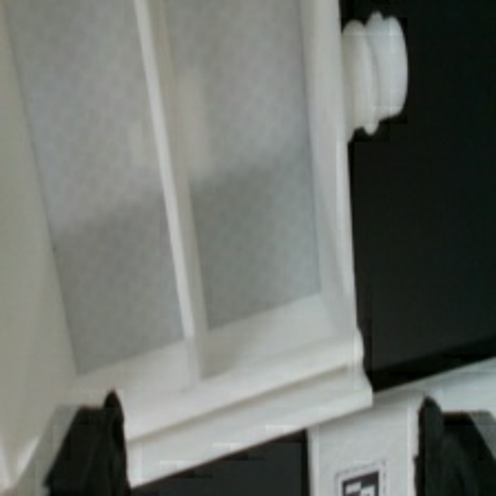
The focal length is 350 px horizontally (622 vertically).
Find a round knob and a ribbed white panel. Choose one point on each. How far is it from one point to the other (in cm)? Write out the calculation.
Round knob: pixel (377, 67), depth ≈ 12.5 cm
Ribbed white panel: pixel (211, 222), depth ≈ 16.6 cm
Gap across the image ≈ 7.0 cm
Depth gap = 16.6 − 12.5 = 4.1 cm
Distance = √(gap across the image² + depth gap²) = √(7.0² + 4.1²) = 8.1 cm
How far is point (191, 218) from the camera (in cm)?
16.0
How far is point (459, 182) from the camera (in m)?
0.175
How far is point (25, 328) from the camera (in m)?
0.136
